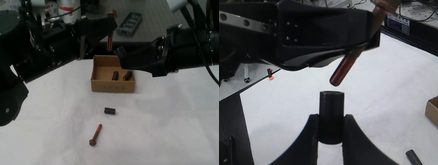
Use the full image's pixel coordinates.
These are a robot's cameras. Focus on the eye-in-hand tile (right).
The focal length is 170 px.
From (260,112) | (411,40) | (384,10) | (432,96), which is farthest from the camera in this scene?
(411,40)

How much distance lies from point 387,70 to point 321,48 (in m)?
0.452

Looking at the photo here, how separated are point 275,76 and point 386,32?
19.02 inches

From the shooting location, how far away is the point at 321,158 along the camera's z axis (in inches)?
15.61

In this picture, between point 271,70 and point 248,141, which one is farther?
point 271,70

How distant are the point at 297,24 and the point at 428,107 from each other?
0.362 meters

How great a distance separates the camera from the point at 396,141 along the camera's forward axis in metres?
0.375

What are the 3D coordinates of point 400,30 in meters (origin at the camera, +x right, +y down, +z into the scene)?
(0.280, -0.182, 0.681)

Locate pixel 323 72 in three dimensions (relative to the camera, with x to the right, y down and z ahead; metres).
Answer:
(-0.025, -0.011, 0.615)

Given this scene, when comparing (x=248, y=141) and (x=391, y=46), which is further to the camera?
(x=391, y=46)

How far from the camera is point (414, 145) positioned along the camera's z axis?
358mm

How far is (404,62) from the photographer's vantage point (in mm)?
532

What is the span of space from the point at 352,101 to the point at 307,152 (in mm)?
423

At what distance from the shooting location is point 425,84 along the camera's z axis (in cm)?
45.2

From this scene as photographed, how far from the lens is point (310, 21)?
113 millimetres

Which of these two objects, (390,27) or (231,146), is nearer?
(231,146)

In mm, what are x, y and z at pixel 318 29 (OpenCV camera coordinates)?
(-8, -31, 113)

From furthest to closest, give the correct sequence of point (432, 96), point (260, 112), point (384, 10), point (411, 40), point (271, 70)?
point (271, 70)
point (411, 40)
point (260, 112)
point (432, 96)
point (384, 10)

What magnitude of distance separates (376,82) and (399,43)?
196 mm

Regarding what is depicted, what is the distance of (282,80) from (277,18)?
1.868 feet

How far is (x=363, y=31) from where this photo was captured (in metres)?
0.107

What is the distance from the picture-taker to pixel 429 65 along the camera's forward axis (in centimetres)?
49.1

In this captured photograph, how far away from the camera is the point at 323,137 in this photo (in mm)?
110
